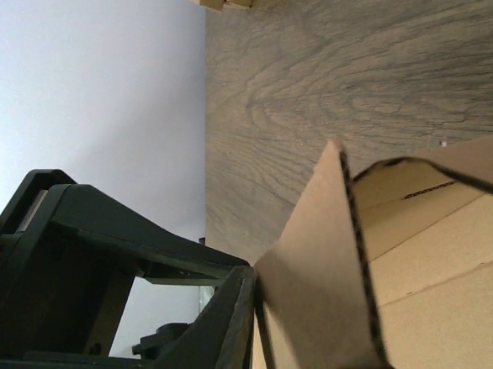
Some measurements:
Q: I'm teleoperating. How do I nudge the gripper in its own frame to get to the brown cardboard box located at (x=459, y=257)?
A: right 10.6 cm; down 5.0 cm; forward 7.2 cm
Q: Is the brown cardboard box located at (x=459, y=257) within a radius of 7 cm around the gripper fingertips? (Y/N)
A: N
